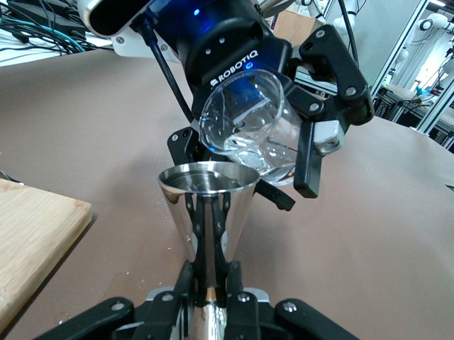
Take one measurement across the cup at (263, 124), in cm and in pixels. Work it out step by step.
True span ≈ 6.7 cm
Edge pixels: (210, 95), (297, 143)
Span in pixels = √((297 - 210)² + (143 - 95)²) = 99 px
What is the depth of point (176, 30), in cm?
20.4
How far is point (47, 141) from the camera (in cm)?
32.8
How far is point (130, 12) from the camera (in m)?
0.17
